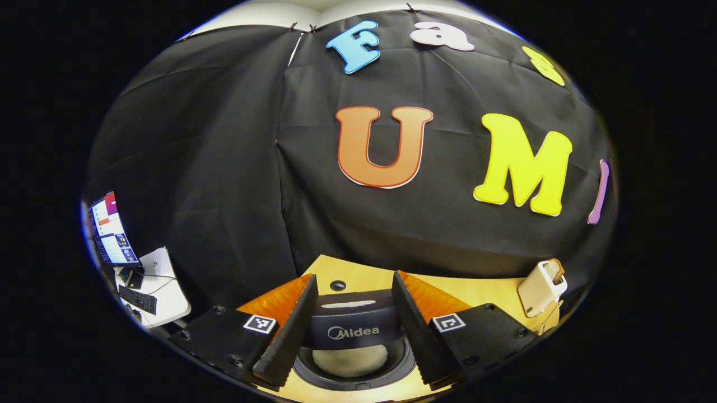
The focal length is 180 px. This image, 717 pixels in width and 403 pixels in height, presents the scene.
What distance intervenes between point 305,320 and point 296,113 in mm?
777

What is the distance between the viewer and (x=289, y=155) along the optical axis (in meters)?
0.673

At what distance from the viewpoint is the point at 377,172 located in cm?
55.8

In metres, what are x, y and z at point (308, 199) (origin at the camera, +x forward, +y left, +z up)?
(0.727, 0.207, 0.021)

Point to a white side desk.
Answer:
[165,291]

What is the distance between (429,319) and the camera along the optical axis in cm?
7.1

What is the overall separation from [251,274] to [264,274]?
71 millimetres

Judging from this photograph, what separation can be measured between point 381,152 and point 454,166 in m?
0.231

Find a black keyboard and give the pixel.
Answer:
(138,300)

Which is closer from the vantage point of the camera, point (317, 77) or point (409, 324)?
point (409, 324)

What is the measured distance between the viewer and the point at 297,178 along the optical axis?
71.4 cm

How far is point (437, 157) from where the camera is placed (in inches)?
18.10

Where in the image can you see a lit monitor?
(109, 229)

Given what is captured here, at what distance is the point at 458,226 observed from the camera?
0.467 m

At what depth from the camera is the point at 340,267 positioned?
652 mm

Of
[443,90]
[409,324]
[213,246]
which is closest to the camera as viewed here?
[409,324]

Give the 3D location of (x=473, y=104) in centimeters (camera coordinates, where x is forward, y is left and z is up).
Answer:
(34.4, -32.8, 31.8)

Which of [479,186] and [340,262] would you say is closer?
[479,186]

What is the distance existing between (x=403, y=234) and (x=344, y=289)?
0.952 feet

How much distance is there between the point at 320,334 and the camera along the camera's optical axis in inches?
3.72
